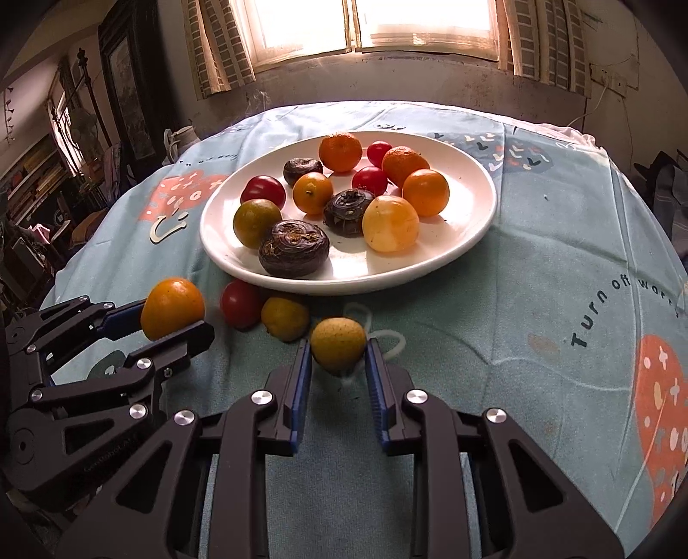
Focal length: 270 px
(1) Which of the image's two halves, left or right, should you print if you want the part of the cloth at pixel (560, 323) in the print?
(A) right
(B) left
Solution: (A)
(2) To drag a selection box from the center of the red tomato at pixel (266, 187) to the center of the small yellow fruit at pixel (338, 340) in top-origin pixel coordinates, would the y displacement be negative or positive?
(A) positive
(B) negative
Solution: (A)
(3) Reading the picture downward from its upper edge, which comes last, the red tomato at pixel (266, 187) or the small yellow fruit at pixel (338, 340)?
(A) the small yellow fruit
(B) the red tomato
Solution: (A)
(4) Does the part of the cloth at pixel (560, 323) lie within pixel columns width / 2 to width?
(A) yes
(B) no
Solution: (A)
